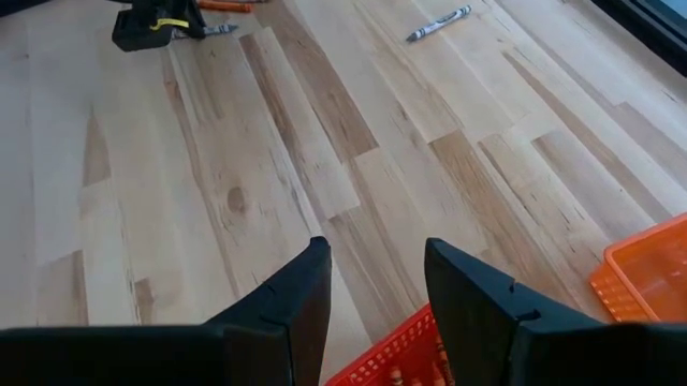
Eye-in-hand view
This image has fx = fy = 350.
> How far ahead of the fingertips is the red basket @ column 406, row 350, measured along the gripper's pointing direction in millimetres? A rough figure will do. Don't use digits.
one hundred seven millimetres
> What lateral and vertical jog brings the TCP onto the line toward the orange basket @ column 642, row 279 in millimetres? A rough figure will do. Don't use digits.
two hundred twenty-five millimetres to the right, one hundred eight millimetres down
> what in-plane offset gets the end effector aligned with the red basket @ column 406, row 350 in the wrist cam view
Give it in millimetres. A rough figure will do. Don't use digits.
thirty-one millimetres to the right, one hundred forty-eight millimetres down
